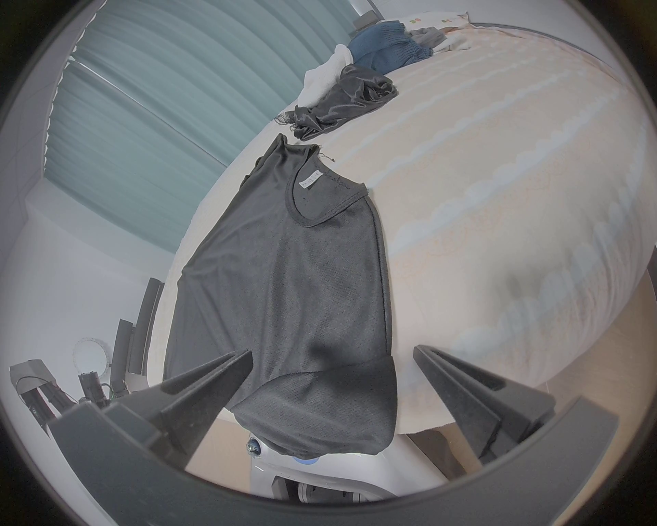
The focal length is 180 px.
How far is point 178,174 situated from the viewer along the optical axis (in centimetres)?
132.1

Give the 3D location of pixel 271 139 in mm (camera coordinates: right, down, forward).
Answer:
(-206, -452, 553)

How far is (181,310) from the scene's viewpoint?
1.230ft

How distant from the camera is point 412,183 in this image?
13.1 centimetres

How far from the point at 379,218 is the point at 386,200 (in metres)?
0.019

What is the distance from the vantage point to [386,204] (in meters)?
0.139

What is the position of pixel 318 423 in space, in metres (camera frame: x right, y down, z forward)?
(-0.006, 0.099, 0.087)

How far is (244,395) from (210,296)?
19.5 centimetres

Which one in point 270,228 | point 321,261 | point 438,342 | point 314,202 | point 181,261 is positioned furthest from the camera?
point 181,261

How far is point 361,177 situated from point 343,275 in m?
0.109

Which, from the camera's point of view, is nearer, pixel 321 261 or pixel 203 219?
pixel 321 261

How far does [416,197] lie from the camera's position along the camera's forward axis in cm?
12.4

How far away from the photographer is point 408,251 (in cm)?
11.2

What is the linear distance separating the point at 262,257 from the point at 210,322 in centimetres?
13.9

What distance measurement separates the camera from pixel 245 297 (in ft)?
0.659

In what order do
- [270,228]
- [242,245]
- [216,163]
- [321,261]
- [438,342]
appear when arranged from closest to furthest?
[438,342] → [321,261] → [270,228] → [242,245] → [216,163]

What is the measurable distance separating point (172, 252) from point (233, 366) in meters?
3.006

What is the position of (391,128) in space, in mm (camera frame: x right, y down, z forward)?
(78, -165, 180)

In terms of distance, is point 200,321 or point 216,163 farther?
point 216,163

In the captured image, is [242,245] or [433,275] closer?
[433,275]

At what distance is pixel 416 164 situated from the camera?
137 millimetres

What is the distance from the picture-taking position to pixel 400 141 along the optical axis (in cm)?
16.1

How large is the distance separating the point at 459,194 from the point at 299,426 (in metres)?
0.193
